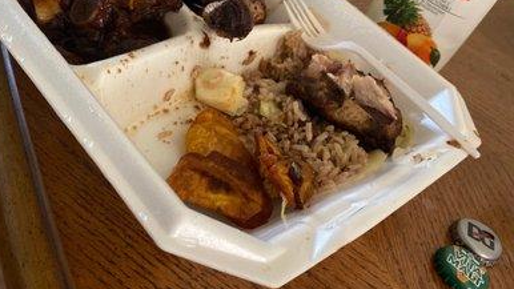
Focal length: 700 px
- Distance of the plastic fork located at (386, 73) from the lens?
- 38.1 centimeters
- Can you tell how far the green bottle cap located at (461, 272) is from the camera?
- 32.7 centimeters
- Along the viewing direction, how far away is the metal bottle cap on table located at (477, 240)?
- 35.2 centimeters
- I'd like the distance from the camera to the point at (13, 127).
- 30.8 centimeters
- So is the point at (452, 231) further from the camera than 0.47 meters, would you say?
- no
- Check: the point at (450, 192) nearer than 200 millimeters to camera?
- no
